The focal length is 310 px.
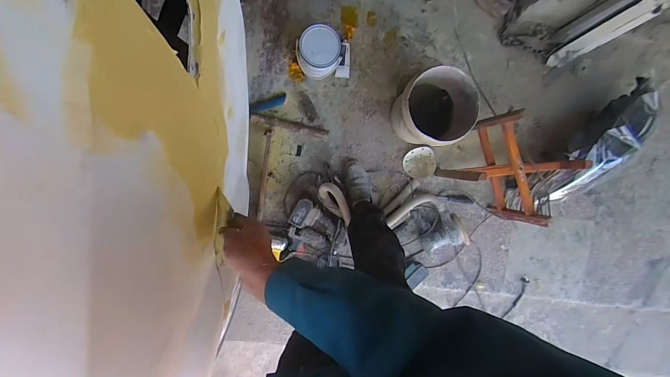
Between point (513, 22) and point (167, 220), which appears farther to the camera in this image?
point (513, 22)

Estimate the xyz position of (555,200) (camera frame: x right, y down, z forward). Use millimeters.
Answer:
(962, 55, 1340)

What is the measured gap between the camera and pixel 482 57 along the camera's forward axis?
4.438ft

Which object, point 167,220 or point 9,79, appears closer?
point 9,79

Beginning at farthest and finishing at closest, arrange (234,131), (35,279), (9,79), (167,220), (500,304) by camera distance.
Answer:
(500,304) → (234,131) → (167,220) → (35,279) → (9,79)

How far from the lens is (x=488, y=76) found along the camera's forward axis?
135.3cm

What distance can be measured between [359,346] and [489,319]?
0.135m

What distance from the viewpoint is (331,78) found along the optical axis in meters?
1.253

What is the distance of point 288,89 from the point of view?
4.056ft

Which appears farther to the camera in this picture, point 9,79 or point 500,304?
point 500,304

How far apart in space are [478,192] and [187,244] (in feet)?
3.973

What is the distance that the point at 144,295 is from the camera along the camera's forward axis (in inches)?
14.36

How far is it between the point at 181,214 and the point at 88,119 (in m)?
0.181

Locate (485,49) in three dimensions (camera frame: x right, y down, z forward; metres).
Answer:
(0.661, -0.611, 1.348)

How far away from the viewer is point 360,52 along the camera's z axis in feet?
4.118

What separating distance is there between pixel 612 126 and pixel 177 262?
4.909 ft

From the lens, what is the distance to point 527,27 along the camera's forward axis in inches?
52.31

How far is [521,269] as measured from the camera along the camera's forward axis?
4.495 ft

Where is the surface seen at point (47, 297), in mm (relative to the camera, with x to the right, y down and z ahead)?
(-250, 95, 267)

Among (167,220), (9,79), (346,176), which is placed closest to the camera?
(9,79)

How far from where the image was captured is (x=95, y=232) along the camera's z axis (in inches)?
11.20

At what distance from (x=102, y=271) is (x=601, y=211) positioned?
5.887ft

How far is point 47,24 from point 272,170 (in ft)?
3.348
